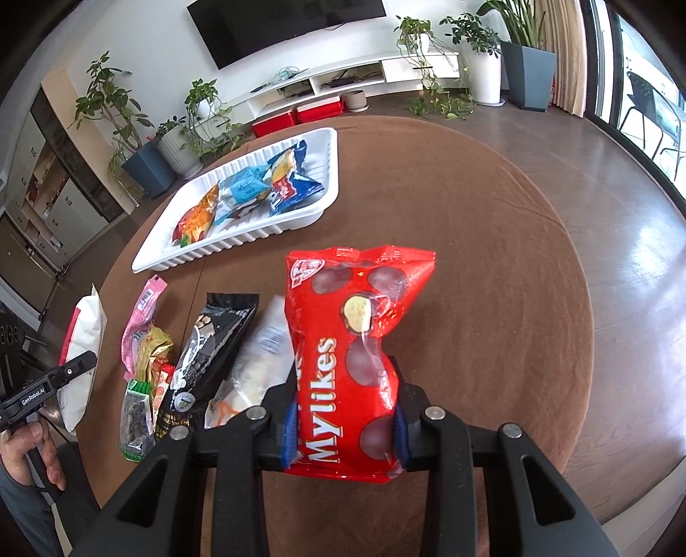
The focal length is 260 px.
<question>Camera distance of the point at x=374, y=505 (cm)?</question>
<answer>From the viewpoint of this photo, the point at x=374, y=505 is 10.2 centimeters away.</answer>
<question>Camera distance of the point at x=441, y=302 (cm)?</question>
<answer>From the viewpoint of this photo, the point at x=441, y=302 is 15.4 centimeters away.</answer>
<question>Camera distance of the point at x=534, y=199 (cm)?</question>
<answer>From the viewpoint of this photo, the point at x=534, y=199 is 17.8 centimeters away.</answer>
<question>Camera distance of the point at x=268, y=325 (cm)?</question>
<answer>From the viewpoint of this photo, the point at x=268, y=325 is 16.6 centimeters away.</answer>
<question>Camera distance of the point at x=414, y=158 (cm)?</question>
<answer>From the viewpoint of this photo, the point at x=414, y=158 is 24.5 centimeters away.</answer>
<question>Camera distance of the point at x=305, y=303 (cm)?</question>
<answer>From the viewpoint of this photo, the point at x=305, y=303 is 9.6 centimeters away.</answer>
